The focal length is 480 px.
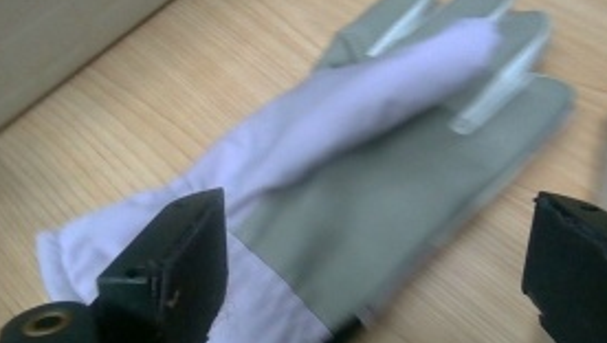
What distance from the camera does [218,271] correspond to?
0.096 m

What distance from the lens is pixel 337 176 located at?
0.192 meters

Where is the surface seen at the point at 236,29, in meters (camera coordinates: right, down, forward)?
(-0.038, -0.081, 0.283)

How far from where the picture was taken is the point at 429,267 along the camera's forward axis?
0.645 ft

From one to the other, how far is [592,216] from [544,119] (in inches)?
5.38

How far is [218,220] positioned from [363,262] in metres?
0.091

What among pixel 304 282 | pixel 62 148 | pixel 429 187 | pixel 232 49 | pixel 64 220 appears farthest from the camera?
pixel 232 49

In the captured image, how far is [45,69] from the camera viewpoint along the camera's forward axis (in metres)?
0.261

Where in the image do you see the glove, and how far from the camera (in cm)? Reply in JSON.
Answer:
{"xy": [359, 170], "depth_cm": 19.4}

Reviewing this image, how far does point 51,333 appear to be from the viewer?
6.4 cm

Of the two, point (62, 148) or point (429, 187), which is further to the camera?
point (62, 148)

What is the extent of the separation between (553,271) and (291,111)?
0.129 m

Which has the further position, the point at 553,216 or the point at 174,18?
the point at 174,18

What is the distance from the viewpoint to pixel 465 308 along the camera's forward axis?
0.609ft

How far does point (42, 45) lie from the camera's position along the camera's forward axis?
252 millimetres

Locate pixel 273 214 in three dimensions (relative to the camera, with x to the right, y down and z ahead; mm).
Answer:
(-11, 17, 182)

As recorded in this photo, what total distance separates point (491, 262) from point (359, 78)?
0.094m

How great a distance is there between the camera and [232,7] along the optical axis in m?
0.293
